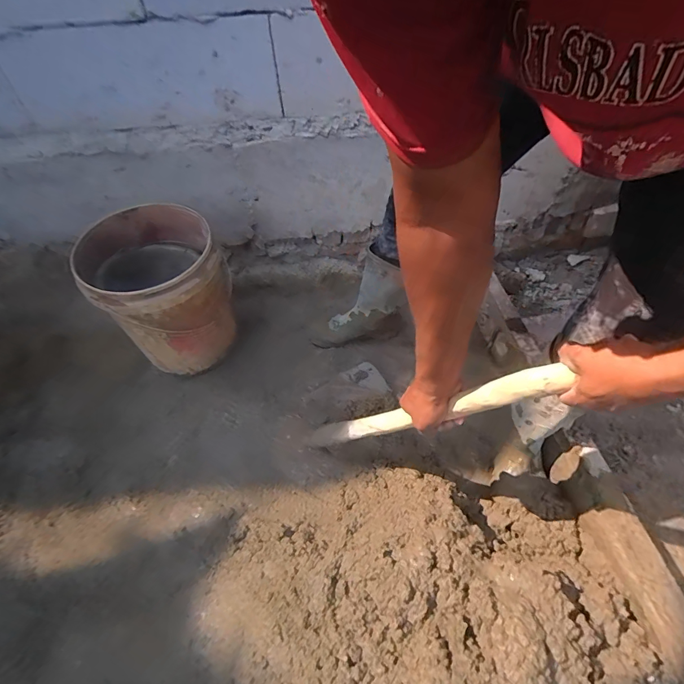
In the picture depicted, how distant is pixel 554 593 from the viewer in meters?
0.583

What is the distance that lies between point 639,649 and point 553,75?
0.793 meters

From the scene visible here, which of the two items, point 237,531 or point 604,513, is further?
point 237,531

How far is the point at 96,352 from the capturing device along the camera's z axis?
1043 millimetres

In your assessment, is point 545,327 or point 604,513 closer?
point 604,513

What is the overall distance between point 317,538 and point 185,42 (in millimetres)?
1095

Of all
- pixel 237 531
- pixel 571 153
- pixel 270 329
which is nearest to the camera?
pixel 571 153

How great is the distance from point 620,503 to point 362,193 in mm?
928

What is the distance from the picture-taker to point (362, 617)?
61.4 centimetres

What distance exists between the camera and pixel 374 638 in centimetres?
60.1

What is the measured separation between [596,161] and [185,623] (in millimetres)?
975

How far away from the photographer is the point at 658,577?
0.610m

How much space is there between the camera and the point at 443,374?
496mm

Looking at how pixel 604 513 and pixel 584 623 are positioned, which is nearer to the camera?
pixel 584 623

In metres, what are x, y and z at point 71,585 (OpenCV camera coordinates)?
(-0.550, 0.496, 0.780)

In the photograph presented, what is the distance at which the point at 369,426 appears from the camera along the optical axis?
687 mm

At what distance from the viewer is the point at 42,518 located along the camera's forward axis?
0.867 metres

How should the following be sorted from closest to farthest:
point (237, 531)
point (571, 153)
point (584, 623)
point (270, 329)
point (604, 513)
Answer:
1. point (571, 153)
2. point (584, 623)
3. point (604, 513)
4. point (237, 531)
5. point (270, 329)

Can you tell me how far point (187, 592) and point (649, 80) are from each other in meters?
0.978

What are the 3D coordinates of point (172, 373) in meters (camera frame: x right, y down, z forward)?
(-0.465, 0.087, 1.050)

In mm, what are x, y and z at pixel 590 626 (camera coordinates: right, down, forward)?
(374, 428, 576)

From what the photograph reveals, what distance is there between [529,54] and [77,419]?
1.162 metres

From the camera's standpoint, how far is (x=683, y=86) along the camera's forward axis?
203mm
